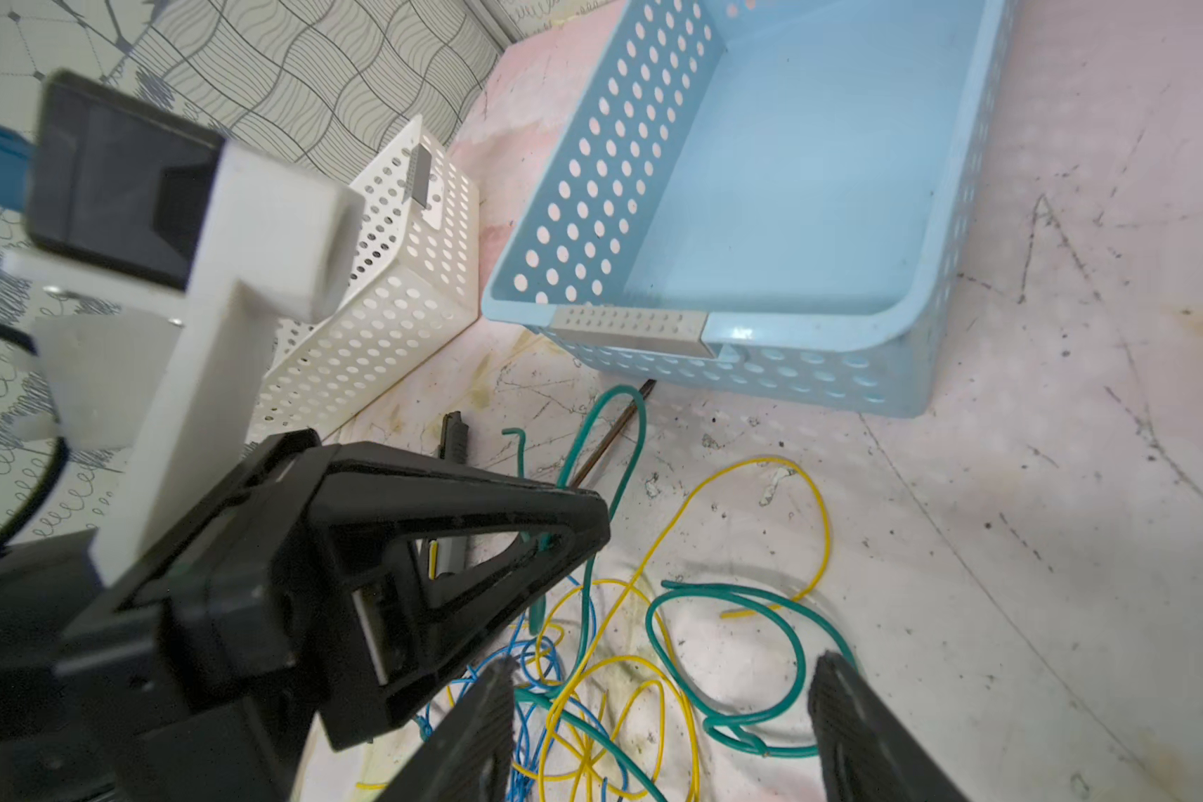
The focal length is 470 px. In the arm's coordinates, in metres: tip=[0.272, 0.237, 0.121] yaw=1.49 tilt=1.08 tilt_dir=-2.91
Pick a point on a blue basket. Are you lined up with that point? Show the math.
Blue basket: at (743, 259)
Where the gripper would land if lowered straight down: (806, 697)
Error right in the picture ≈ -0.003 m
Error up in the picture ≈ 0.204 m
Picture right, in the arm's axes = (cos(yaw), sin(yaw)) = (cos(1.49), sin(1.49)) = (0.081, 0.997)
Picture up, in the arm's axes = (-sin(yaw), cos(yaw)) = (-0.997, 0.081)
Move = error right × picture right + error up × picture up = -0.003 × (0.081, 0.997) + 0.204 × (-0.997, 0.081) = (-0.204, 0.014) m
Goal = tip + move = (0.272, 0.237) + (-0.204, 0.014) = (0.068, 0.251) m
Distance to move = √((-0.204)² + 0.014²) = 0.204 m
Lined up (within 0.02 m)? 0.204 ≥ 0.02, so no
